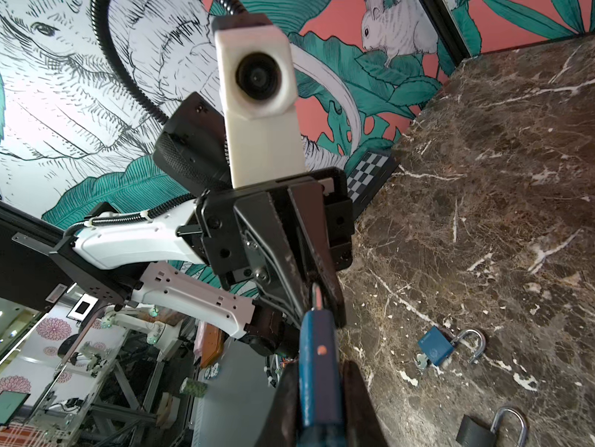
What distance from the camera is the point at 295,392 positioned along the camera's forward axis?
6.5 centimetres

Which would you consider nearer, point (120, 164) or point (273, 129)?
point (273, 129)

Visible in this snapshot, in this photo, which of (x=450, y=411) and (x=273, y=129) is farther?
(x=450, y=411)

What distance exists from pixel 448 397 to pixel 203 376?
81.5 cm

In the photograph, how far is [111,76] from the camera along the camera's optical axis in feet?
1.905

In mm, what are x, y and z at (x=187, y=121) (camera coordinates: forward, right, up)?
(203, -84, 73)

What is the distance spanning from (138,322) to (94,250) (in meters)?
1.059

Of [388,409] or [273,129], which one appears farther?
[388,409]

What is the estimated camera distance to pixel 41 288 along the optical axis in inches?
28.89

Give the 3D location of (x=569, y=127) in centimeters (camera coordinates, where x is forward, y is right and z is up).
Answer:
(33.6, 39.8, 13.1)

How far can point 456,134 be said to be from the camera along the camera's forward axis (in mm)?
516

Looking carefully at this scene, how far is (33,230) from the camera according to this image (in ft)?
2.172

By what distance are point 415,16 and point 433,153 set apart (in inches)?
14.36

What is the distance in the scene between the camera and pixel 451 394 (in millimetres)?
286

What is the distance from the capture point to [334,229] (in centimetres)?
18.2

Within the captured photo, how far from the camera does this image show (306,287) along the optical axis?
0.107 m

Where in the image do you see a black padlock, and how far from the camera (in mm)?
(473,429), 244 mm

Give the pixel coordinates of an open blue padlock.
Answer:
(436, 350)

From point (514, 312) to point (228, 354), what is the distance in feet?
2.543
